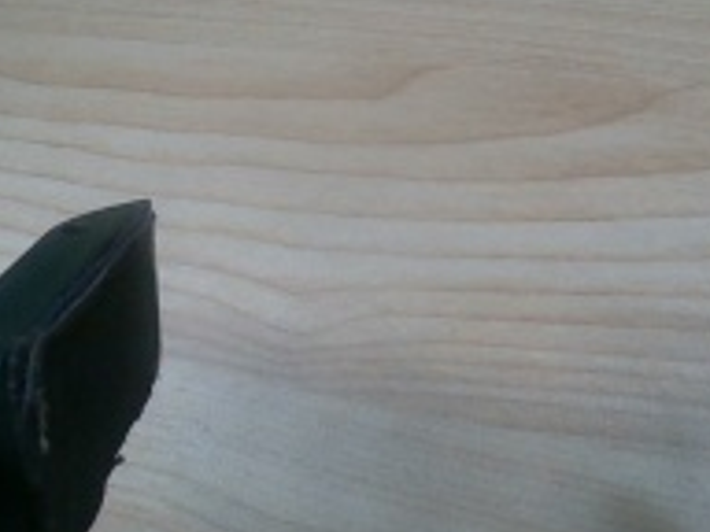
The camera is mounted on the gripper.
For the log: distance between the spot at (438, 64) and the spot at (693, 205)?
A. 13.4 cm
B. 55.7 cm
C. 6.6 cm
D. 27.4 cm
C.
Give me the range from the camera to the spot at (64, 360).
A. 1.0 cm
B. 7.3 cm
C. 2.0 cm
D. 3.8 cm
B.
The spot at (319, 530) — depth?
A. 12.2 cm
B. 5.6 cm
A.
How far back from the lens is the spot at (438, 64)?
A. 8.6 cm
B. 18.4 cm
B.
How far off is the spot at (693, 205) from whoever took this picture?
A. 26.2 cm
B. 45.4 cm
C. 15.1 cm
C.
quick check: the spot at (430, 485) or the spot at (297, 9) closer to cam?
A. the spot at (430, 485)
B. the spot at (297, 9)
A.
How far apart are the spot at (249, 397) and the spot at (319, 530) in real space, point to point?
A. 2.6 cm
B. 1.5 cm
A.
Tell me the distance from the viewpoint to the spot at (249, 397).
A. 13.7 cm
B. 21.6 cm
A.
